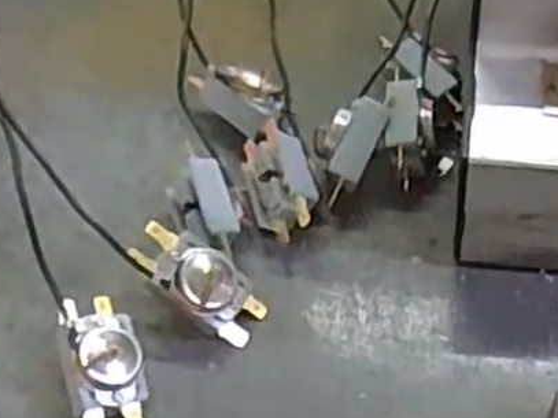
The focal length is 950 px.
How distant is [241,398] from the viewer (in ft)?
1.299

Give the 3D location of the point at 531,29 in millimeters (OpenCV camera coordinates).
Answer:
(101, -72, 375)

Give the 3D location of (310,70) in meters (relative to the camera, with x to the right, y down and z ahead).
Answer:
(0.017, -0.068, 0.477)

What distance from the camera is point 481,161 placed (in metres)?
0.352

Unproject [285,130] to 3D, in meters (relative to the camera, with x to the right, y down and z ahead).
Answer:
(0.005, -0.035, 0.441)

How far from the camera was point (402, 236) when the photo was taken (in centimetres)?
42.9

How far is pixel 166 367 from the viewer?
1.323ft

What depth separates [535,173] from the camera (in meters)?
0.353

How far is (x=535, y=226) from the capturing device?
1.241 feet

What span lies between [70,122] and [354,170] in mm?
145

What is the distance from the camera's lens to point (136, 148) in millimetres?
472

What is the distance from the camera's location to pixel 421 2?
0.461m

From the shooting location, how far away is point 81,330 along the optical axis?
15.17 inches
